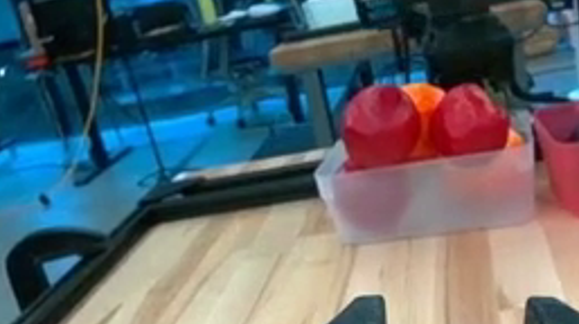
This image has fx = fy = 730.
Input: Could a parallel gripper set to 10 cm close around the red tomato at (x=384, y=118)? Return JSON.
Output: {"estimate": true}
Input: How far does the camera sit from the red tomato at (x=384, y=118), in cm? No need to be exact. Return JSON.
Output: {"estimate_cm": 58}
